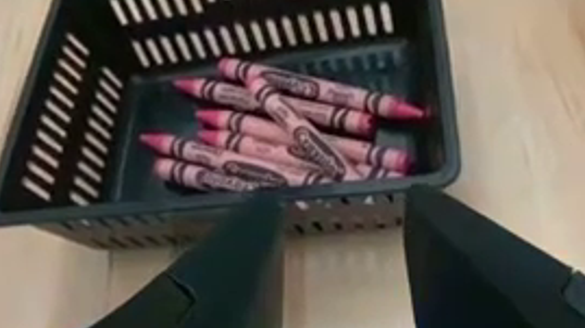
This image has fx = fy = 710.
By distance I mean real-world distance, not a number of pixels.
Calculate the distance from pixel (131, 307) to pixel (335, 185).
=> Approximately 14.1 cm.
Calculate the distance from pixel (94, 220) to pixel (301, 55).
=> Approximately 11.8 cm.
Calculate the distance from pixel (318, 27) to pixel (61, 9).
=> Approximately 10.6 cm.
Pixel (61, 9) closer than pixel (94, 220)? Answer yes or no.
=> No.
